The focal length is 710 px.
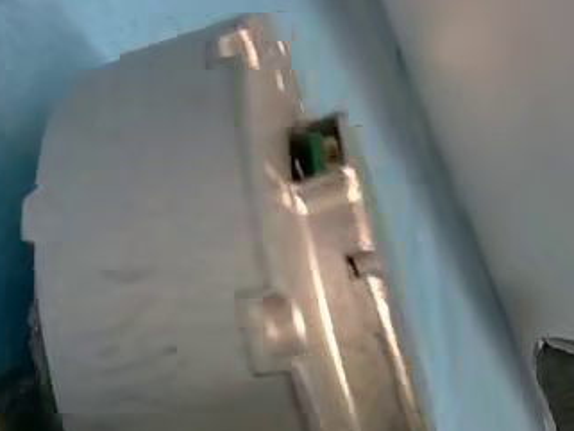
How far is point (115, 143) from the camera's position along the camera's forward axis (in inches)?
3.40

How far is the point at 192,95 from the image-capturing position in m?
0.084

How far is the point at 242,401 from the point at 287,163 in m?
0.031

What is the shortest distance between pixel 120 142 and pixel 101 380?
0.095 ft

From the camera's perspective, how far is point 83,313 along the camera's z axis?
79mm

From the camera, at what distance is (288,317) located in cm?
7.5

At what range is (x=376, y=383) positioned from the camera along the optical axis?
8.8cm

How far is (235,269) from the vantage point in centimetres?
7.5

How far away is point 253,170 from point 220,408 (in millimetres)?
26

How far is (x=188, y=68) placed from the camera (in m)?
0.088

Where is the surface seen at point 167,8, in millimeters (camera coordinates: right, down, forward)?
(-30, -51, 178)

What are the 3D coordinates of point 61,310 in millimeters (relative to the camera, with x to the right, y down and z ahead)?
(-26, 11, 80)

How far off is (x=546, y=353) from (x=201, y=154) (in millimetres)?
60

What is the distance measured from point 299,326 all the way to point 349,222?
0.062ft

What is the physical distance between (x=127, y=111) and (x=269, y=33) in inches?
0.99

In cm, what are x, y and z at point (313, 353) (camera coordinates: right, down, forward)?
(0.3, 1.5, 7.7)

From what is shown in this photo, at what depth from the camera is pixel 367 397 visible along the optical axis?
0.088m

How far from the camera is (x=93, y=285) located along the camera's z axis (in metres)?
0.080
